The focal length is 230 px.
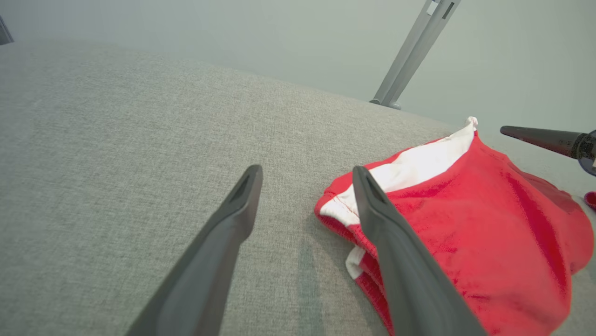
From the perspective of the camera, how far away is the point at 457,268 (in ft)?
0.479

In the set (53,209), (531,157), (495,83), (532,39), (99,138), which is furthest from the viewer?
(495,83)

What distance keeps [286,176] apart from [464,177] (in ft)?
0.602

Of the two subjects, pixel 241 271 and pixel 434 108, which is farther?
pixel 434 108

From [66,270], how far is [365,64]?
626mm

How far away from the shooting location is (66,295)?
100mm

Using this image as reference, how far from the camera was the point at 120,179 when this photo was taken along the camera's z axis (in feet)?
0.478

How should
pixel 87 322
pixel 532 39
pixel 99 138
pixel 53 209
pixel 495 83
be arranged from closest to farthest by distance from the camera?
1. pixel 87 322
2. pixel 53 209
3. pixel 99 138
4. pixel 532 39
5. pixel 495 83

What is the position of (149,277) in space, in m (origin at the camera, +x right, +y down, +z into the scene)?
(-0.077, 0.061, 0.114)

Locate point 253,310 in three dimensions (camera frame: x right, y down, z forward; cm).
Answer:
(-2.4, 7.8, 11.6)

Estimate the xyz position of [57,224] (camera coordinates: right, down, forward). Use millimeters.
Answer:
(-134, 36, 119)

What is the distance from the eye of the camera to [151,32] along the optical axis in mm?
528

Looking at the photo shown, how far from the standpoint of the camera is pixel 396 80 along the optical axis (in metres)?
0.611

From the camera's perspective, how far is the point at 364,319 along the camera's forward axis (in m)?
0.125

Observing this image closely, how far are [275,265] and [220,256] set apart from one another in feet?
0.247

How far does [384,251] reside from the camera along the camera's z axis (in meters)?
0.071

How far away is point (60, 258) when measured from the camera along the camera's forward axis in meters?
0.109

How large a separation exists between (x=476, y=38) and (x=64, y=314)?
775 millimetres

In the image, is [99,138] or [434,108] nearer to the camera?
[99,138]

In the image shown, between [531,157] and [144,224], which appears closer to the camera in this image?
[144,224]

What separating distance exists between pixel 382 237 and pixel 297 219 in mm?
89

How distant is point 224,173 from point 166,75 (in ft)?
0.501

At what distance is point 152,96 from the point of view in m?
0.209
